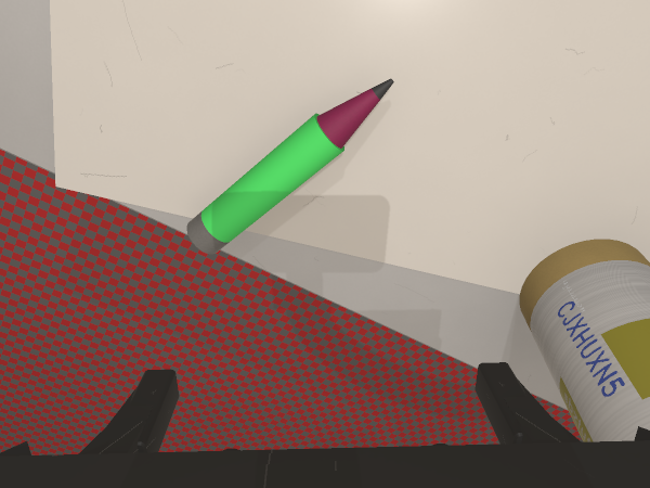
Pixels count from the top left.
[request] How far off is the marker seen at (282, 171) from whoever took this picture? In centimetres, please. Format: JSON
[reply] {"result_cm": 17.1}
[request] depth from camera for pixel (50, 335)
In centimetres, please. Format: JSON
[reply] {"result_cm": 136.3}
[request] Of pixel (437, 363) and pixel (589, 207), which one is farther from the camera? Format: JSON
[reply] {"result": "pixel (437, 363)"}
